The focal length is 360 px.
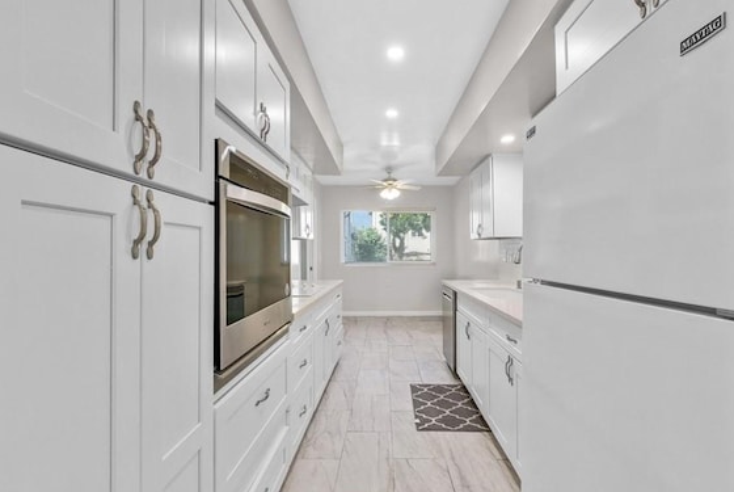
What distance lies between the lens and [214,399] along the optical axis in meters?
1.13

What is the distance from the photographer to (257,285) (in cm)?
147

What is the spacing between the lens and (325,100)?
10.9 ft

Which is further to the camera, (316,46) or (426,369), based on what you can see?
(426,369)

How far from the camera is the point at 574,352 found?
3.03ft

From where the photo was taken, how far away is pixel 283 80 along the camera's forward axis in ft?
6.32

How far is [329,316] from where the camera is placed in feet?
11.2

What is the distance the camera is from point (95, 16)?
67cm

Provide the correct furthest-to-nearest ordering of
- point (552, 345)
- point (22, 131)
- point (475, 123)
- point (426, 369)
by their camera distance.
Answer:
point (426, 369)
point (475, 123)
point (552, 345)
point (22, 131)

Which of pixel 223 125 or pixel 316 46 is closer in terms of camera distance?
pixel 223 125

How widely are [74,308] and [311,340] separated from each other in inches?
80.3

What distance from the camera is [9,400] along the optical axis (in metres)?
0.51

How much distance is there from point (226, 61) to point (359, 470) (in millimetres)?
2107

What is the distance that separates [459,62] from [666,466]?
2.62 meters

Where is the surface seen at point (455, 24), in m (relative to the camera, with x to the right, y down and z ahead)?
(0.54, -1.33, 2.17)

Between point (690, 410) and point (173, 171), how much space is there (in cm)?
116

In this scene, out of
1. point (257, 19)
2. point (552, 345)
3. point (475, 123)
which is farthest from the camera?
point (475, 123)

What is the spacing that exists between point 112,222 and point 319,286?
3.23m

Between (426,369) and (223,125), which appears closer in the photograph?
(223,125)

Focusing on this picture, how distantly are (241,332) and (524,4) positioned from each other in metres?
1.98

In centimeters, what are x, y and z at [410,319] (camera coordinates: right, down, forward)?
(85, 139, 680)

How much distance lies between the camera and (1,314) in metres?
0.51

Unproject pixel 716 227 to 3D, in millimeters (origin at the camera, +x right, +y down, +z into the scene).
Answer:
(548, -29, 539)
